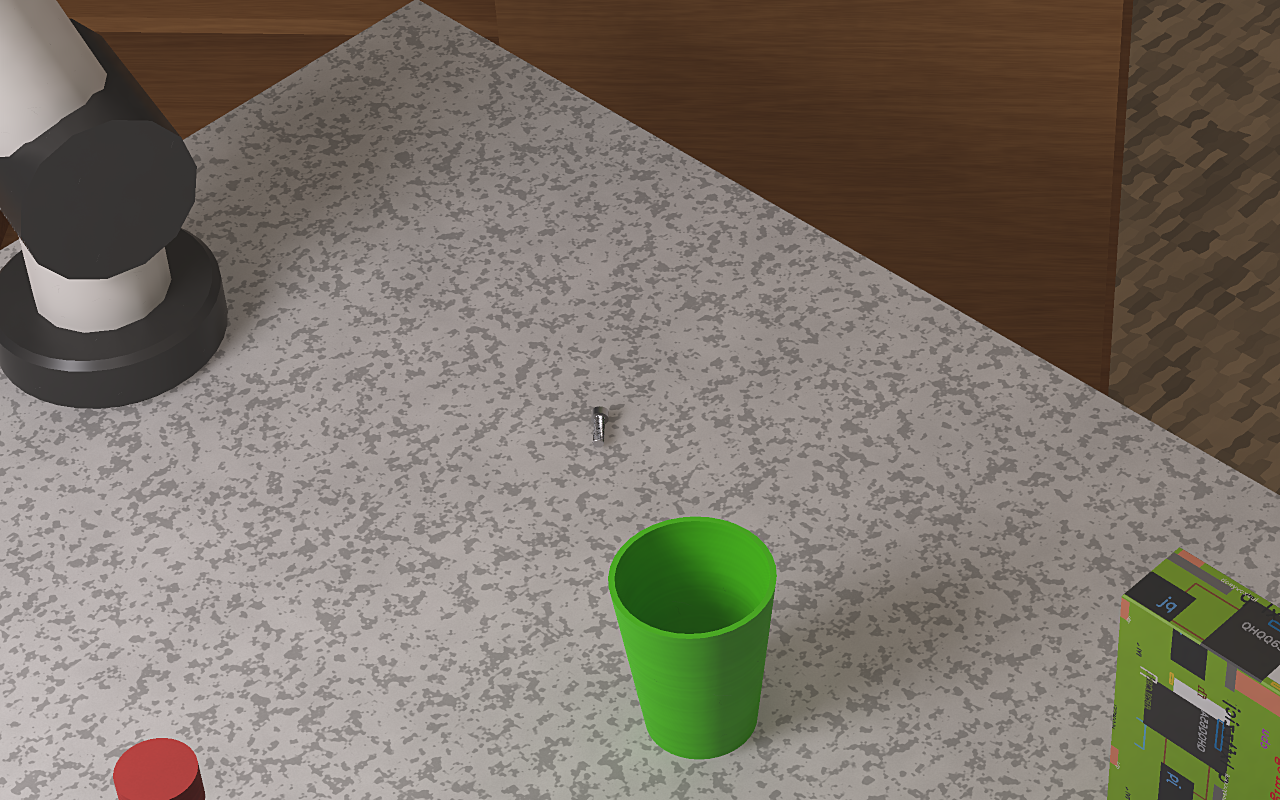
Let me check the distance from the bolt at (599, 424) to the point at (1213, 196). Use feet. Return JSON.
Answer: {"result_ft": 4.4}
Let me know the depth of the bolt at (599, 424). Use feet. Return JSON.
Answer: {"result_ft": 5.4}
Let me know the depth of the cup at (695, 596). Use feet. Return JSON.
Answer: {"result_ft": 4.9}
